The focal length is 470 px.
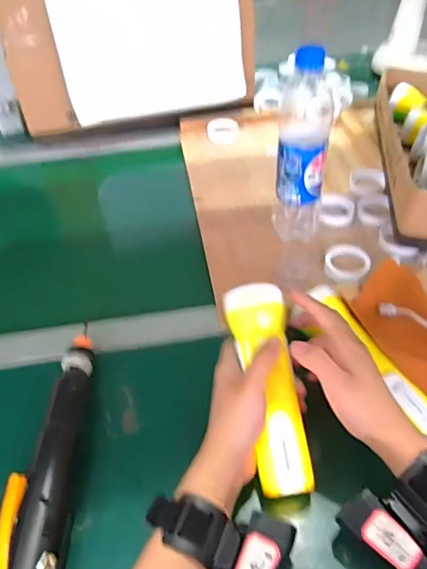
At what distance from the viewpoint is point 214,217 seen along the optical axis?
644 mm

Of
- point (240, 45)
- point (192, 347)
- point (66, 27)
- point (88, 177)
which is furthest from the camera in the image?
point (88, 177)

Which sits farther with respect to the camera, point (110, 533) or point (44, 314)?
point (44, 314)

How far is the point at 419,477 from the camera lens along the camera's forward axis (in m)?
0.32

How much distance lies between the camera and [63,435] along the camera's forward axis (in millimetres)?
408

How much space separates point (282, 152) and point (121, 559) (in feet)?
1.40

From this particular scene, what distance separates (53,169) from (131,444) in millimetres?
743

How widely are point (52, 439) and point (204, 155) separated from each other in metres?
0.53

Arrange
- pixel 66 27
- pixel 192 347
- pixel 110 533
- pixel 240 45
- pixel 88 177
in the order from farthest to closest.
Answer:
pixel 88 177 → pixel 240 45 → pixel 66 27 → pixel 192 347 → pixel 110 533

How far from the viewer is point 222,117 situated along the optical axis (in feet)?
2.79

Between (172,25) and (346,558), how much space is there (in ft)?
2.51

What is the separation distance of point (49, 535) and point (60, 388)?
12.9cm

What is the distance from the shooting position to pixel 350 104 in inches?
33.30

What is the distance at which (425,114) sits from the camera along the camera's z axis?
2.239 ft

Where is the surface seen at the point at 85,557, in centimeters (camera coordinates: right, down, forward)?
(-10.0, 21.4, 37.3)

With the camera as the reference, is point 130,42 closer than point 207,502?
No

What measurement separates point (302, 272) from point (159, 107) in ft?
1.44

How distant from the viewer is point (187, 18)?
75.3 cm

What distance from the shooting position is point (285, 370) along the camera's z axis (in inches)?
15.57

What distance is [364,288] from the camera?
0.51 m

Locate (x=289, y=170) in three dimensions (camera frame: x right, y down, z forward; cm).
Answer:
(8.8, -13.2, 53.2)

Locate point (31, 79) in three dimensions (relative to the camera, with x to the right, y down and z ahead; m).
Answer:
(-0.302, -0.342, 0.779)
